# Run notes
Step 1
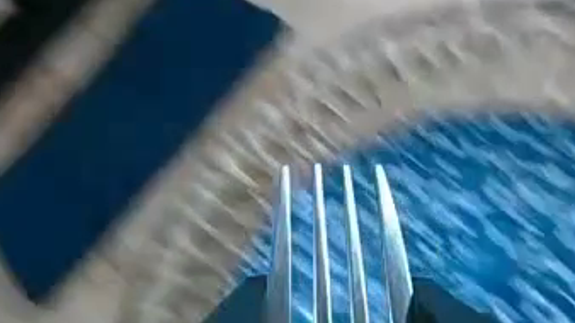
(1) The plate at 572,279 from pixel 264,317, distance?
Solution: roughly 170 millimeters
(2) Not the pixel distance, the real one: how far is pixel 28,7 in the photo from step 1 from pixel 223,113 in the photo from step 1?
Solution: roughly 241 millimeters
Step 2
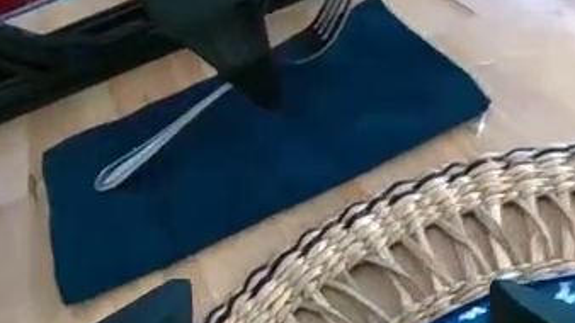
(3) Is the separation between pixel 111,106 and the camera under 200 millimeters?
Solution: nope
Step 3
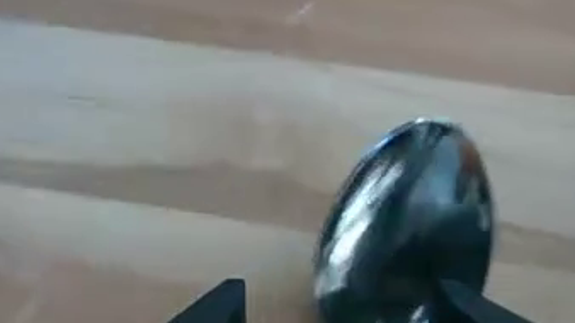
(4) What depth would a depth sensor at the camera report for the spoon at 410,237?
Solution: roughly 115 millimeters
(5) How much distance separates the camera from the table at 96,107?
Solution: roughly 142 millimeters
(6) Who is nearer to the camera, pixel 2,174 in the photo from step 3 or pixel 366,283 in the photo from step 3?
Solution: pixel 366,283 in the photo from step 3
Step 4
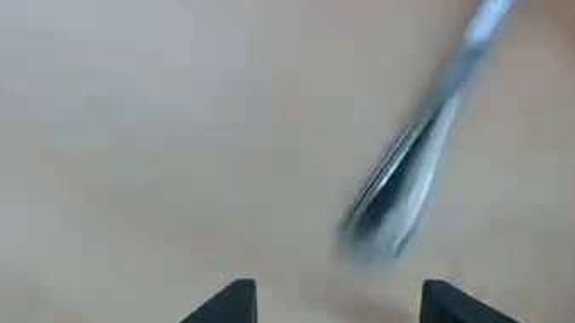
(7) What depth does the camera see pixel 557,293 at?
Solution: roughly 168 millimeters
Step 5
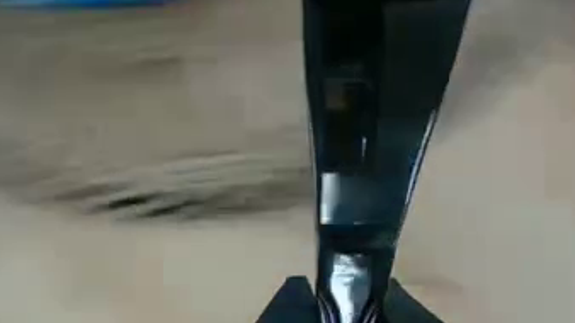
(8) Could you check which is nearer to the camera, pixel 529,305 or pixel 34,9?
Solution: pixel 529,305
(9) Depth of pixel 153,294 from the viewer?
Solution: roughly 228 millimeters
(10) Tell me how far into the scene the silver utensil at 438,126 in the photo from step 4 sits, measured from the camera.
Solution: roughly 158 millimeters
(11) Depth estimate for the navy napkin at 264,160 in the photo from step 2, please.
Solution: roughly 300 millimeters
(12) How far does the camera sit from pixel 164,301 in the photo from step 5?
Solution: roughly 227 millimeters
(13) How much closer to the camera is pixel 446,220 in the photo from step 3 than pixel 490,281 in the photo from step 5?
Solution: 72 millimeters
